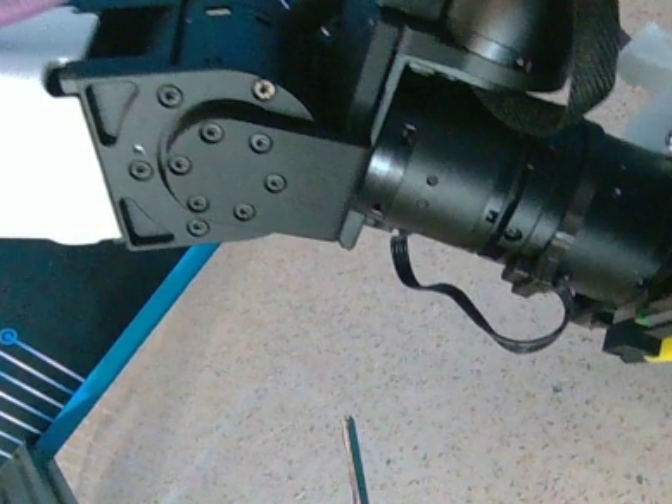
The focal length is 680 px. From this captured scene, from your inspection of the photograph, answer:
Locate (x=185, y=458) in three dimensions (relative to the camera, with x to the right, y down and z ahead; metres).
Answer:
(-0.123, 0.170, 0.551)

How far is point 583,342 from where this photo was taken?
0.38 meters

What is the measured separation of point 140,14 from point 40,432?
67.0cm

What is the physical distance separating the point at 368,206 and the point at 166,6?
8.8cm

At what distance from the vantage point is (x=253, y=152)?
19.0 centimetres

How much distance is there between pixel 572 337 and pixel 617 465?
0.282 feet

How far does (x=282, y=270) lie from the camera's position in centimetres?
63.6

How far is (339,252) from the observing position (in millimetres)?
597

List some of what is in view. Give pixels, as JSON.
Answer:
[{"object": "key", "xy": [358, 475]}]

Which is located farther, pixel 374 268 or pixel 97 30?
pixel 374 268

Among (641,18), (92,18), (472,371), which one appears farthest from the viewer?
(641,18)

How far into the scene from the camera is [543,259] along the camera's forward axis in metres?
0.22

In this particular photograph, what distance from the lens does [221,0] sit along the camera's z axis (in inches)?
8.75

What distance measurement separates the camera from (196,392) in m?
0.60

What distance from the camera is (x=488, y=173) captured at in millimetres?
212

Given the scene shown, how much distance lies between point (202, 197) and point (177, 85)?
31mm

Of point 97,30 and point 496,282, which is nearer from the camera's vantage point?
point 97,30

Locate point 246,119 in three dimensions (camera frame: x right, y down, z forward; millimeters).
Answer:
(-24, -35, 185)
